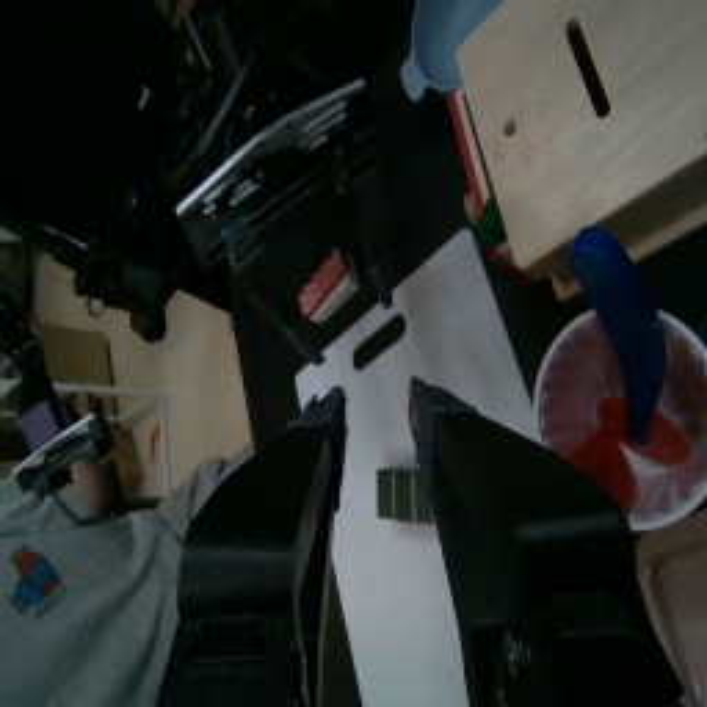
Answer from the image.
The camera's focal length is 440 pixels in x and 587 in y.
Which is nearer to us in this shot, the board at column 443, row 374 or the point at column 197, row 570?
The point at column 197, row 570, by the look of it.
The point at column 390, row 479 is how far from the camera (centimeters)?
Estimated at 44.6 cm.
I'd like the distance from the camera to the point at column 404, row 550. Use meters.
Somewhere near 0.460 m.
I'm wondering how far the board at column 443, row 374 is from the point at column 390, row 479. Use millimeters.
97 mm
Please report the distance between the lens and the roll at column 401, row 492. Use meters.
Roughly 0.432 m.
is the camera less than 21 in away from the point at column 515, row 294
Yes.
